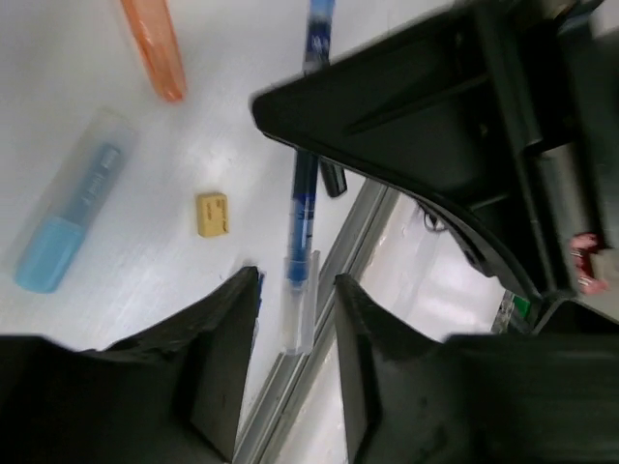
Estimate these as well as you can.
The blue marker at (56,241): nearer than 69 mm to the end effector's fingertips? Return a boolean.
false
